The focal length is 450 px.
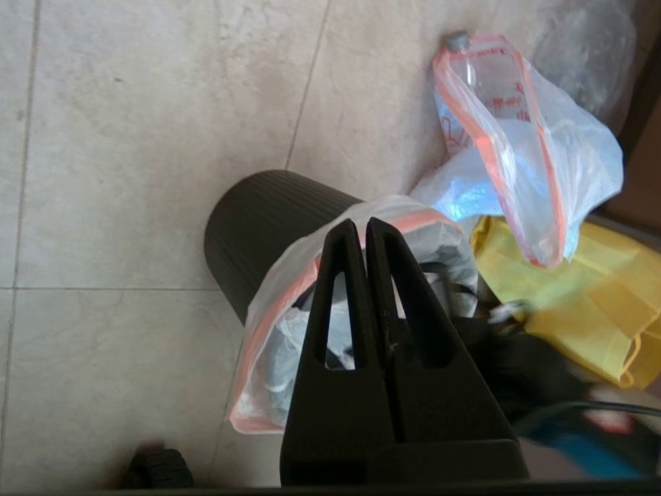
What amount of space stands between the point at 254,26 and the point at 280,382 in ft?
1.389

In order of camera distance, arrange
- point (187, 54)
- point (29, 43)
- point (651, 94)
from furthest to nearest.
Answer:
point (651, 94) > point (187, 54) > point (29, 43)

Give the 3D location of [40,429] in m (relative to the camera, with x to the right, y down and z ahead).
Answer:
(-0.387, 0.242, 0.580)

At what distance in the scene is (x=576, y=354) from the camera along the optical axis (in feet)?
2.595

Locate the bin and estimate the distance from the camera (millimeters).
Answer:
(259, 227), 491 millimeters

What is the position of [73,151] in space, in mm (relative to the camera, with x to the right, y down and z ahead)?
(-284, -107, 485)

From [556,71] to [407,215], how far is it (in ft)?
1.823

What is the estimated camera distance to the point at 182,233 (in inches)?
23.07

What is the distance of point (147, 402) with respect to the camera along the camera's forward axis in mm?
653

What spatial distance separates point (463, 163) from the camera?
0.693 m

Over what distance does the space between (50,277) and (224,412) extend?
361 millimetres

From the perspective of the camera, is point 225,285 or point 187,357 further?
point 187,357

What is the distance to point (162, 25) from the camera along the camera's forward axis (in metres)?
0.490

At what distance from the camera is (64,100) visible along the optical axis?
1.525 ft

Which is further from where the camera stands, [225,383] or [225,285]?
[225,383]

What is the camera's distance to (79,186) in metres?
0.501

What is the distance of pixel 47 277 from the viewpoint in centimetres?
51.7

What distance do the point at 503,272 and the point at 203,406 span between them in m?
0.608
